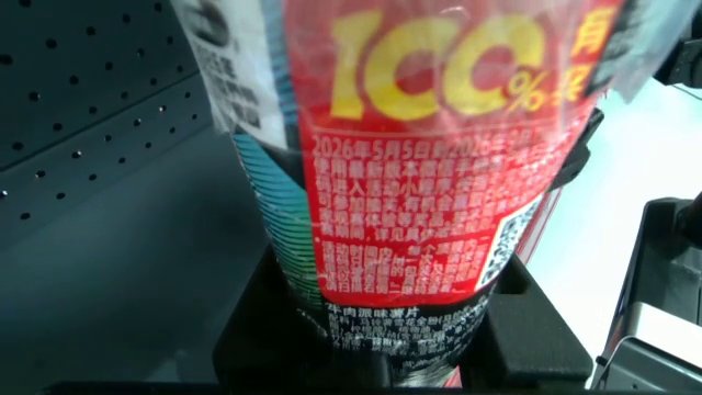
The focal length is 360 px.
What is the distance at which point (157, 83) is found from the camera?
287 millimetres

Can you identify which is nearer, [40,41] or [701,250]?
[40,41]

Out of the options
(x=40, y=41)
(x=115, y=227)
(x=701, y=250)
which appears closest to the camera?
(x=40, y=41)

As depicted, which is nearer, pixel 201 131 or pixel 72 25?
pixel 72 25

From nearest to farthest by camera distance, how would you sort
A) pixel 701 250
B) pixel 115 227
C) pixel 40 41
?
pixel 40 41
pixel 115 227
pixel 701 250

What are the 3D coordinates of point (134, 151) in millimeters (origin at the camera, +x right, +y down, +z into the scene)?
(-182, -43, 300)

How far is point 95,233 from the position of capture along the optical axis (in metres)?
0.279

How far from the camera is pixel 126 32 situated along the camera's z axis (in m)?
0.250

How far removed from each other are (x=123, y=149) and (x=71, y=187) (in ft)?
0.151

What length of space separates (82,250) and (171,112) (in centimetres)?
13.1

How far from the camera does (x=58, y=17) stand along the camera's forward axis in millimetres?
216

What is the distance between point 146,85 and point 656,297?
56.3cm

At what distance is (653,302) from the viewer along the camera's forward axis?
0.402 m

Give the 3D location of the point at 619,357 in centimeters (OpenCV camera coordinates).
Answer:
(29.1, 16.7, 38.4)

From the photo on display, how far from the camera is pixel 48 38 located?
218mm

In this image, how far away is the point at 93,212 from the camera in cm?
28.6

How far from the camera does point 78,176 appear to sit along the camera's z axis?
0.891ft

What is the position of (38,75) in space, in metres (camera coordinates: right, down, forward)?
(-0.195, -0.080, 0.222)

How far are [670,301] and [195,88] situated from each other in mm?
550

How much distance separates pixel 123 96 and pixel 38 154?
0.069 meters

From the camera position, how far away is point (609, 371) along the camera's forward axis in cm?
39.0

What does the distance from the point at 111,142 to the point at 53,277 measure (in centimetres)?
10.7
